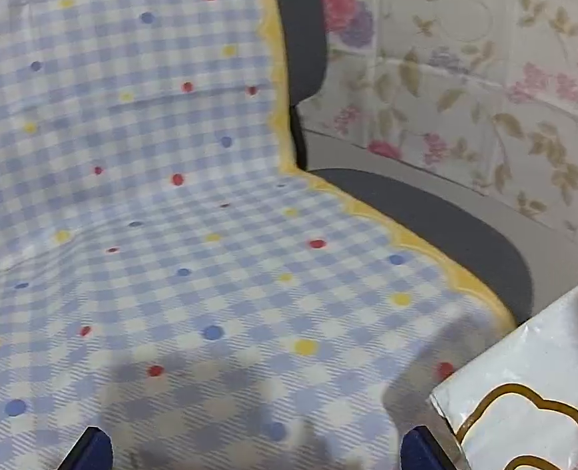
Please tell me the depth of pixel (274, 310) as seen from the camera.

That's 292 mm.

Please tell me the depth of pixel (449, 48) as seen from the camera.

That's 573 mm.

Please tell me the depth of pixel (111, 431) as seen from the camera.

That's 189 mm.

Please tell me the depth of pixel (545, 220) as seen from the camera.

That's 552 mm.

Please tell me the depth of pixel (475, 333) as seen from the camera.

That's 276 mm.

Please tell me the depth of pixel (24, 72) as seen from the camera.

That's 343 mm.

